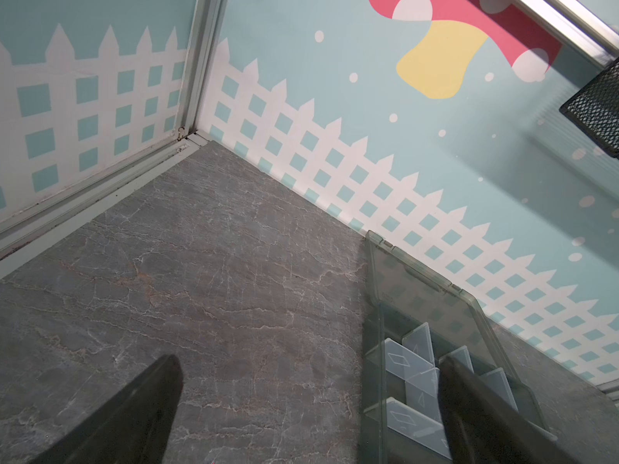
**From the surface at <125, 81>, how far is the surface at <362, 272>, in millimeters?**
roughly 464 millimeters

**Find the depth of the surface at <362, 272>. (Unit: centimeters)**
Roughly 48.5 centimeters from the viewpoint.

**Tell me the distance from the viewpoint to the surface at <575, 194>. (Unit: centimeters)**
47.5 centimeters from the camera.

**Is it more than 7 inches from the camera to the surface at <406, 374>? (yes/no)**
Yes

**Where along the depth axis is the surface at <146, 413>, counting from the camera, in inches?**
About 3.1 inches from the camera.

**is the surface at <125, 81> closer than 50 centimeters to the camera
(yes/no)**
Yes

